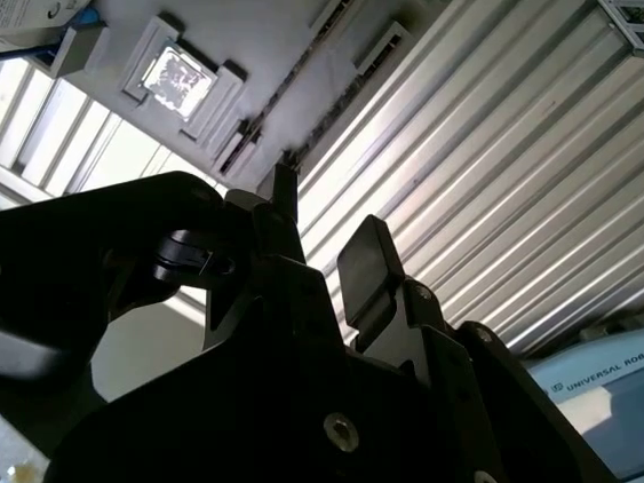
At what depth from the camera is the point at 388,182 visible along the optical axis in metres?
0.334

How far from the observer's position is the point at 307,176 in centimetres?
33.0

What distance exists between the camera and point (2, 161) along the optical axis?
32.1 centimetres

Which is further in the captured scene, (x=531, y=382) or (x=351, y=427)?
(x=531, y=382)

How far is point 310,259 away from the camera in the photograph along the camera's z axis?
14.45 inches

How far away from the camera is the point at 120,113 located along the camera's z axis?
298 mm

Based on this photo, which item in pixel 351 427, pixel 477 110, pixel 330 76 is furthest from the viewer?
pixel 477 110

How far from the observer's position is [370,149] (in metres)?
0.321

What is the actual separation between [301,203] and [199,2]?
15.0 centimetres

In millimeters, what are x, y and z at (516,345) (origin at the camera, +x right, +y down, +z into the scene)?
(176, 94, 416)

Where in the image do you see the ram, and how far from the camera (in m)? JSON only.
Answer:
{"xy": [287, 96], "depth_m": 0.293}

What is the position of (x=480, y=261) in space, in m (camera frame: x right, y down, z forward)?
(0.128, 0.016, 0.370)

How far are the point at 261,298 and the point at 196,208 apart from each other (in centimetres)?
2.8

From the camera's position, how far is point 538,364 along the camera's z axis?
38.7 centimetres

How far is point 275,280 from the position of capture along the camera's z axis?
0.089 metres

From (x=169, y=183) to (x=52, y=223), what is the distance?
0.030 meters

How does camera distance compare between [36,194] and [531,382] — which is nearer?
[531,382]

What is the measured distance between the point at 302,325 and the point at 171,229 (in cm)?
3.6
